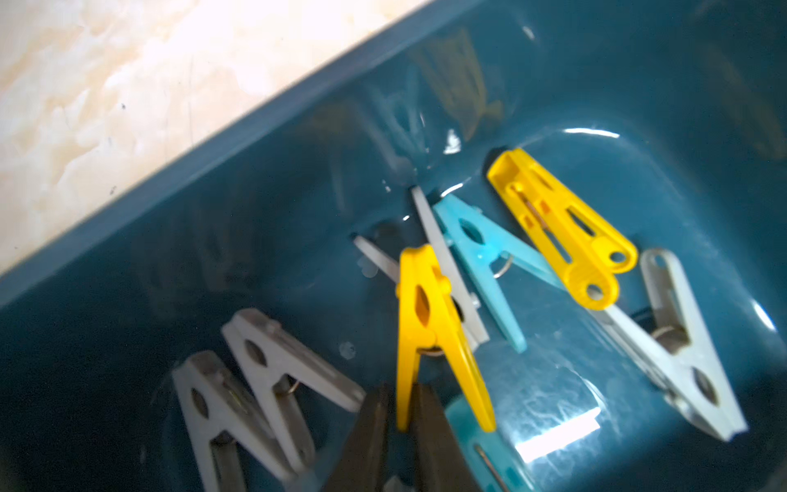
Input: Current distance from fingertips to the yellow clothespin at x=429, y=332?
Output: 27 millimeters
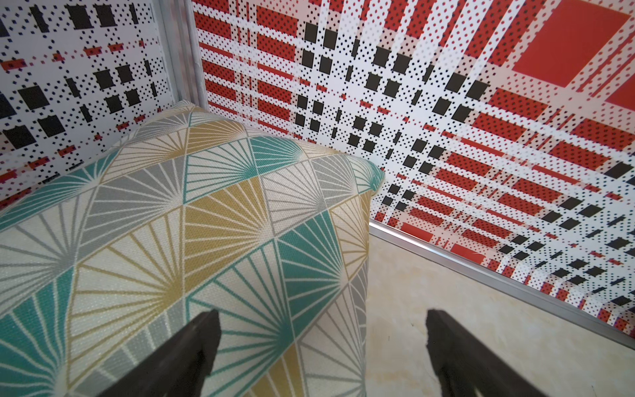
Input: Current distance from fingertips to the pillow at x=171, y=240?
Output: 140 millimeters
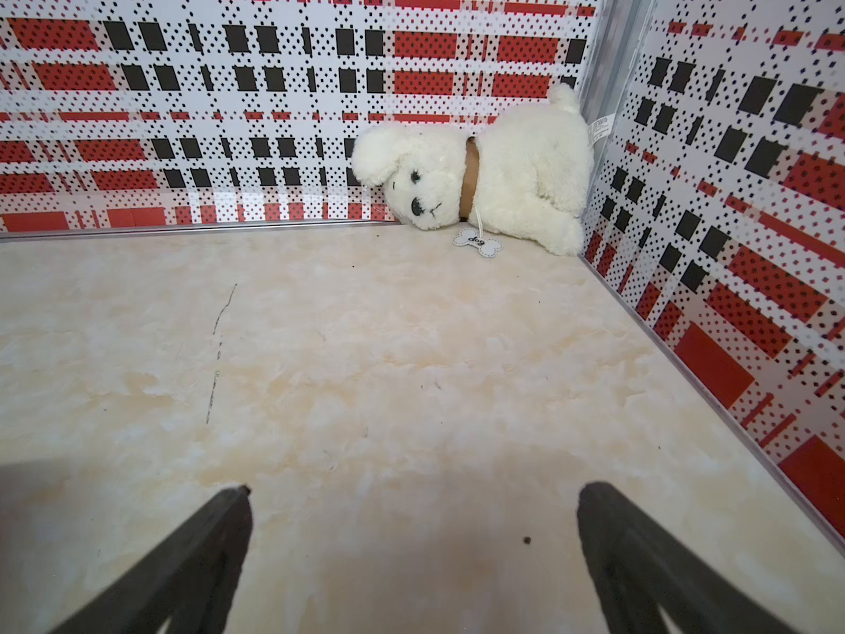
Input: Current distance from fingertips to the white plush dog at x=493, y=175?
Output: 361 millimeters
